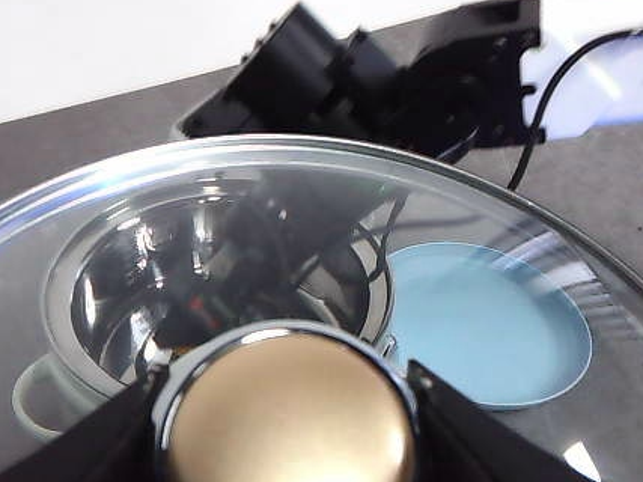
Does the plate at pixel x=488, y=338 appear deeper in the image than the open pot at pixel x=104, y=282? Write 1 for yes and 0 for no. 1
Does pixel x=201, y=422 appear deeper in the image than pixel x=529, y=321? Write 1 for yes and 0 for no. 0
Does pixel x=580, y=375 appear deeper in the image than pixel x=240, y=424? Write 1 for yes and 0 for no. 1
Does pixel x=548, y=88 appear deeper in the image than pixel x=15, y=65? Write 1 for yes and 0 for no. 0
distance from camera to pixel x=259, y=184? Approx. 8.2 in.
Find the distance between the plate at pixel x=488, y=338 and the open pot at pixel x=104, y=282. Approx. 18.1 in.
